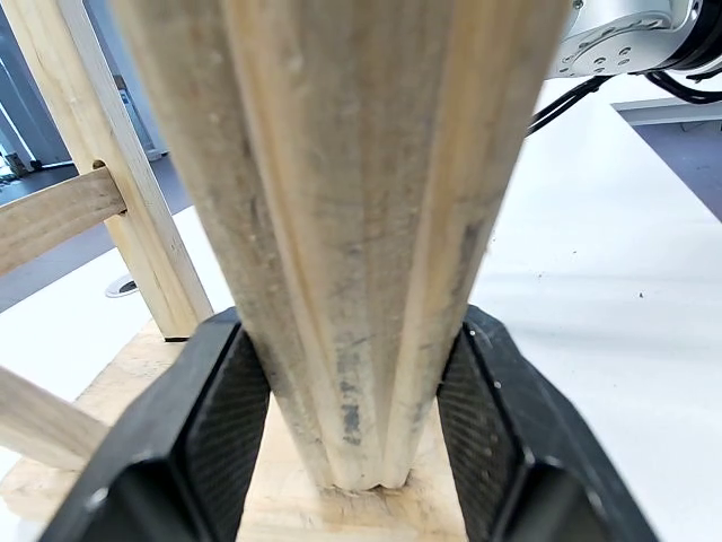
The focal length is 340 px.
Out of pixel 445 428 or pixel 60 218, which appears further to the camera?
pixel 60 218

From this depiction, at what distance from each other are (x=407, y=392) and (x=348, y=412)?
16mm

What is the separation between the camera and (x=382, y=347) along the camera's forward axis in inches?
2.68

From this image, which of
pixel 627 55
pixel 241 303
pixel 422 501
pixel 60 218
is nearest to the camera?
pixel 241 303

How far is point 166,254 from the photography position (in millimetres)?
212

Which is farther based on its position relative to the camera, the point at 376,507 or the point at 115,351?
the point at 115,351

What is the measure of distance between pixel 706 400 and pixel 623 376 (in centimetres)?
3.3

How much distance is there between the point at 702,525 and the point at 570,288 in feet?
0.49

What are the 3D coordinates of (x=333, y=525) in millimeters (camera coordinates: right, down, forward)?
(-9, 81, 117)

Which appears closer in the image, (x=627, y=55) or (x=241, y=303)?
(x=241, y=303)

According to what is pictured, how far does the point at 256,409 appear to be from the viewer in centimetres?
7.6

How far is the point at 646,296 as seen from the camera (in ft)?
0.72

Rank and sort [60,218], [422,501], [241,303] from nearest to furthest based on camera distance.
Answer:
[241,303] < [422,501] < [60,218]

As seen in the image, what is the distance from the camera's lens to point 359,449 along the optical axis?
9.8 centimetres

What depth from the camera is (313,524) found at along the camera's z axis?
4.68 inches

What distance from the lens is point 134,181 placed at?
0.627 ft

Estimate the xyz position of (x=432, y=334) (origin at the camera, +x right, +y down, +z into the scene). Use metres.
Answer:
(0.014, 0.009, 0.067)

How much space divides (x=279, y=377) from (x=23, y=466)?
18.7cm

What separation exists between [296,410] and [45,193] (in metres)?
0.16

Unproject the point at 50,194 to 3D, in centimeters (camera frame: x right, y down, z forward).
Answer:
(-14.2, -4.3, 15.6)

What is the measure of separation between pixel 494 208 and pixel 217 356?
0.06 m

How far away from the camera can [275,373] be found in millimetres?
77

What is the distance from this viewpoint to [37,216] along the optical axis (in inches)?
5.78
